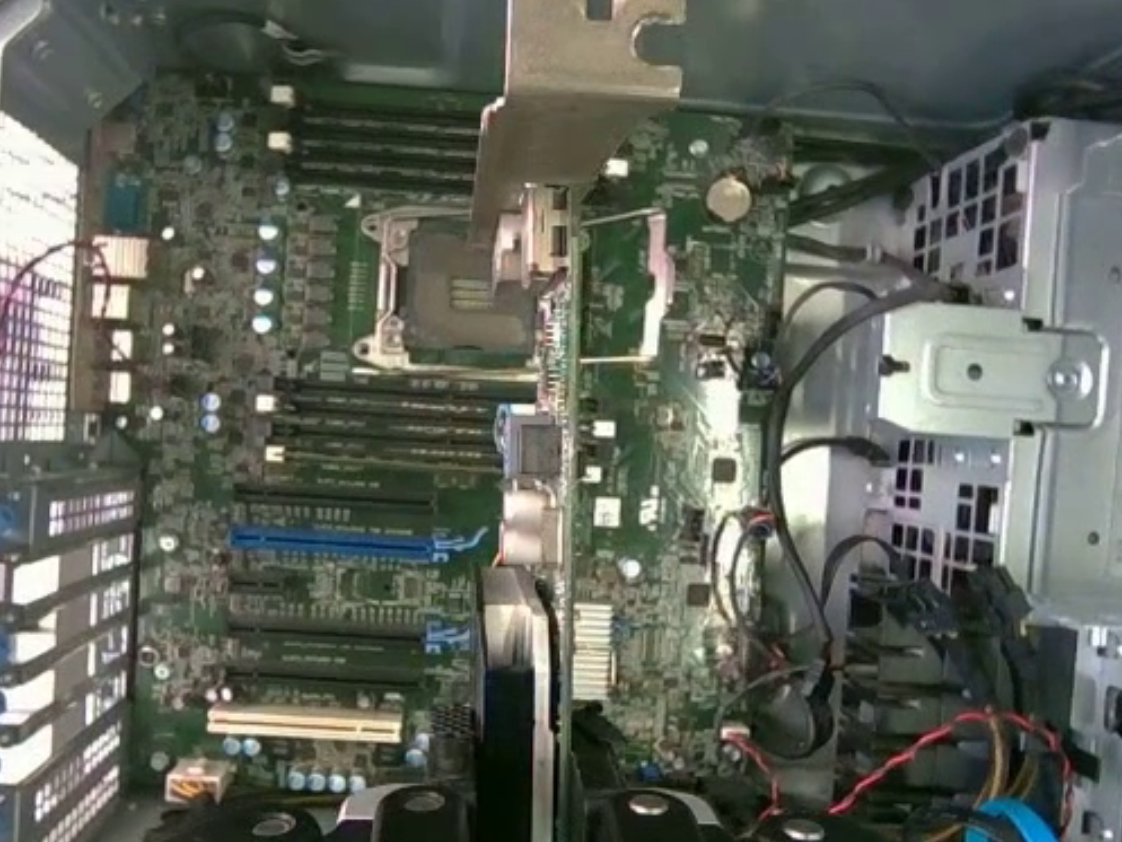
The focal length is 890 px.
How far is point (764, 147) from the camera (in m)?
0.40
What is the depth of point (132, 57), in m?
0.34
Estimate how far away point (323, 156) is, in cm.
39.5
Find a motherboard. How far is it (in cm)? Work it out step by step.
Location: (328, 364)
Edges: (119, 427), (756, 468)
Apparent size = sqrt((756 - 119)^2 + (468 - 427)^2) = 638 px
True size ≈ 28.9 cm
Depth = focal length * true size / apparent size = 890 * 28.9 / 638 = 40.3 cm
